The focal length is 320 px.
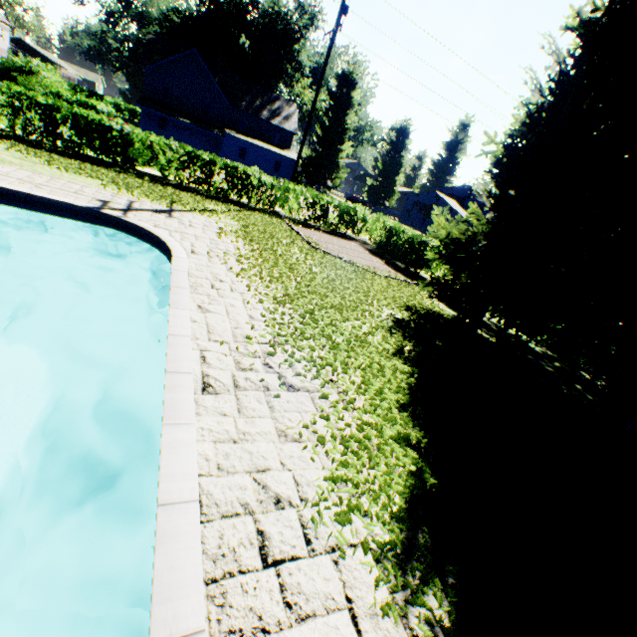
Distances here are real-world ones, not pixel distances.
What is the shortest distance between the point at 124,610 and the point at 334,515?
3.13m

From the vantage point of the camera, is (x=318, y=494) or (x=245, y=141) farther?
(x=245, y=141)

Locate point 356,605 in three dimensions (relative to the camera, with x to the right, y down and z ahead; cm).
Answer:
(29, 214, 237)

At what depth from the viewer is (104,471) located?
5.27 m

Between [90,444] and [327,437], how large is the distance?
4.59 meters

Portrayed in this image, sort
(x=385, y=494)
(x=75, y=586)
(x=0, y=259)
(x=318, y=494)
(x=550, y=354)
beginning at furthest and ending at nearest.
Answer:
(x=550, y=354)
(x=0, y=259)
(x=75, y=586)
(x=385, y=494)
(x=318, y=494)

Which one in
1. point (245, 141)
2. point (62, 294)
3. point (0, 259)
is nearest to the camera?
point (0, 259)

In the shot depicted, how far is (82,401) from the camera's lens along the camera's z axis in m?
6.40

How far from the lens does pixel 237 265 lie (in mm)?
8133

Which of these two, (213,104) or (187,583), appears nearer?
(187,583)

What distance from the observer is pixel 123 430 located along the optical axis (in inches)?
240

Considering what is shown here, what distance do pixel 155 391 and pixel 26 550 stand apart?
337 cm

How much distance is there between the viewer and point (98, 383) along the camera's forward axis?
22.9 feet

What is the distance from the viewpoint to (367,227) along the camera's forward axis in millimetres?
19547

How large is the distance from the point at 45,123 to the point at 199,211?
7.23 meters

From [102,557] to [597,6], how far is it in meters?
14.0

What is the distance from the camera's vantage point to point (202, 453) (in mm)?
3059

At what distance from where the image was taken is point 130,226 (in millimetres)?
8344

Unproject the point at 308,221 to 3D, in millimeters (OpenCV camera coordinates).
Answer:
(-612, -5680, 18641)

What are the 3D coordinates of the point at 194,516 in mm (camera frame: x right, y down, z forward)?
(-973, 1552, 2502)

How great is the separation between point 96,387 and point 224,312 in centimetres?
368

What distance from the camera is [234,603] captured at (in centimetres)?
214

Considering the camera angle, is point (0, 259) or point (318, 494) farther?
point (0, 259)
